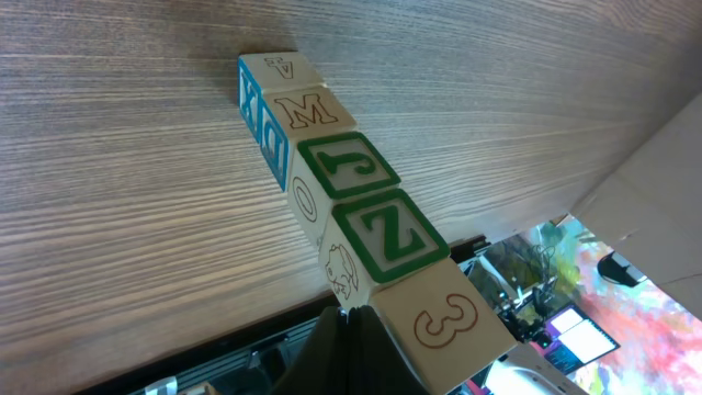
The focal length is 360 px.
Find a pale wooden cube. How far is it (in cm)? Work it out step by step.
Pixel: (446, 329)
Edges: (412, 276), (476, 372)
Apparent size = √((476 - 412)² + (372 - 276)²) = 115 px
Physical size ≈ 3.0 cm
Distance = focal length × physical size / apparent size = 360 × 3.0 / 115 = 9.4 cm
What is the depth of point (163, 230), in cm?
21.2
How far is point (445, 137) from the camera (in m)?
0.299
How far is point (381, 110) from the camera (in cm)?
23.2
